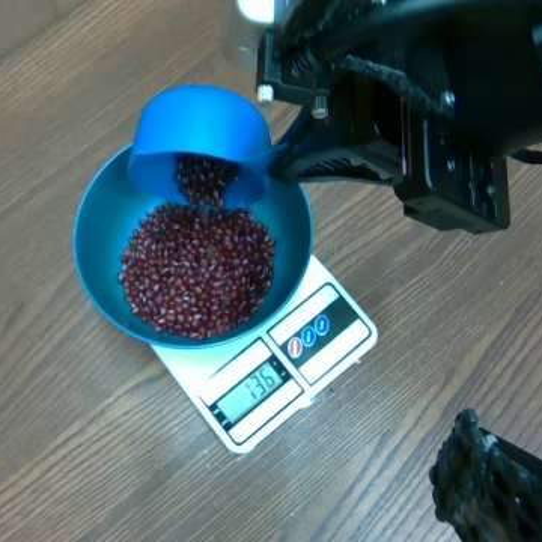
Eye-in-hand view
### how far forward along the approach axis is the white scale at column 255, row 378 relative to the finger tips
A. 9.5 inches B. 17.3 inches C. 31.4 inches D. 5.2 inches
A

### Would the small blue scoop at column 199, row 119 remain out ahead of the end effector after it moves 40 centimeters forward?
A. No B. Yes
A

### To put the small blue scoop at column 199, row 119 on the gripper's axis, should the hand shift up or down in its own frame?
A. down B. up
B

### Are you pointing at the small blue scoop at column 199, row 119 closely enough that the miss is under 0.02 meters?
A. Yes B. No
B

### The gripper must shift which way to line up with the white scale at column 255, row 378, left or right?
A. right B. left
A

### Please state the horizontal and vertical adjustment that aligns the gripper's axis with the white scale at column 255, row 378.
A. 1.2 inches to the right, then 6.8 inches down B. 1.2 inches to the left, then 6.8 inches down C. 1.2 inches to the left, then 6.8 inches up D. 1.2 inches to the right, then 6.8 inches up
A

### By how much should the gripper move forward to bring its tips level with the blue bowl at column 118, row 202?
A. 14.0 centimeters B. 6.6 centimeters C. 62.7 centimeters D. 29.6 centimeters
D

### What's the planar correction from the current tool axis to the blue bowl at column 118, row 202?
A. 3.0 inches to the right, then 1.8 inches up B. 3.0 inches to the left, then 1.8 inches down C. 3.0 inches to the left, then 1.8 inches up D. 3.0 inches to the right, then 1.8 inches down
B

